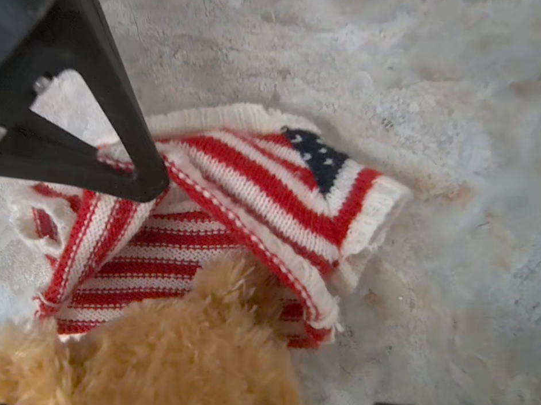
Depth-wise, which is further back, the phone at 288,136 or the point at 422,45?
The camera can't see the phone from here.

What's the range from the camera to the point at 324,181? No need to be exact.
Somewhere near 17 centimeters.

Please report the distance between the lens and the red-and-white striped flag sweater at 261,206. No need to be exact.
16 centimeters or so.

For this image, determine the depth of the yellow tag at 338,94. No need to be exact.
I don't see any yellow tag in this image.

